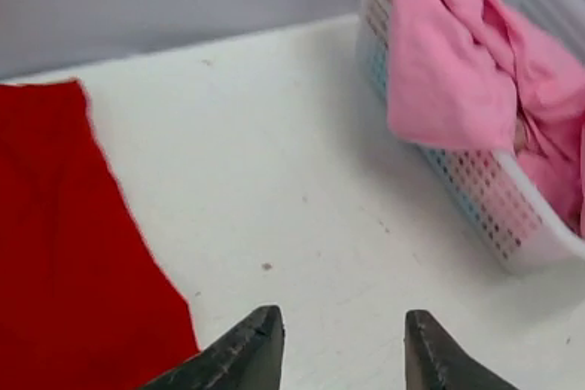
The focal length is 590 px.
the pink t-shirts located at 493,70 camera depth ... 18.9 inches
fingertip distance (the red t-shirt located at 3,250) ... 11.8 inches
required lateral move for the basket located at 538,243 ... Right
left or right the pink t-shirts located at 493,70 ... Right
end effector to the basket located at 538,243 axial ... 8.3 inches
